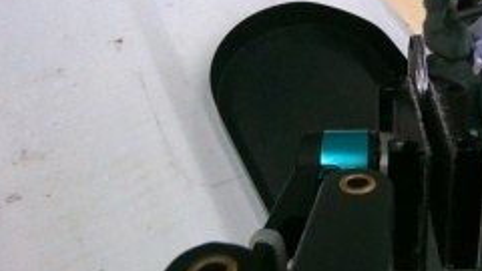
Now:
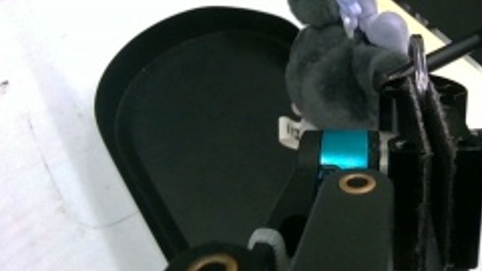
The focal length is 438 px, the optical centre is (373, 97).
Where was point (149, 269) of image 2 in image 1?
[248, 229]
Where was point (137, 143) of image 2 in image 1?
[237, 116]
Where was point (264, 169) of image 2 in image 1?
hidden
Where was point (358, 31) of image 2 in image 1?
out of view
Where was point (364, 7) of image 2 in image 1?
out of view
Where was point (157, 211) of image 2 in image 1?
[256, 180]
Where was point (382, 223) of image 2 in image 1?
on the gripper
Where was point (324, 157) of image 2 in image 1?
on the gripper
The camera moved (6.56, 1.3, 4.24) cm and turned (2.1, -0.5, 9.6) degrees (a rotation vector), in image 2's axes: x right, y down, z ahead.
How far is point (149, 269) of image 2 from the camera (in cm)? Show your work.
In image 1: (248, 229)
Lens distortion: small
Corrected for the turn = (248, 229) rotated by (-2.1, 0.5, -9.6) degrees = (276, 265)
Parallax in x = 276 - 149 = 127 px
Pixels from centre = 276 - 373 = -97 px
Depth = (focal length * move right - pixels from centre * move ahead) / parallax = (438 * 6.56 - (-97) * 4.24) / 127 = (2873.28 - (-411.28)) / 127 = 3284.56 / 127 = 25.9 cm
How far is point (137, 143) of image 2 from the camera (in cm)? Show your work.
In image 1: (237, 116)
Lens distortion: small
Corrected for the turn = (237, 116) rotated by (-2.1, 0.5, -9.6) degrees = (247, 154)
Parallax in x = 247 - 137 = 110 px
Pixels from centre = 247 - 373 = -126 px
Depth = (focal length * move right - pixels from centre * move ahead) / parallax = (438 * 6.56 - (-126) * 4.24) / 110 = (2873.28 - (-534.24)) / 110 = 3407.52 / 110 = 31.0 cm
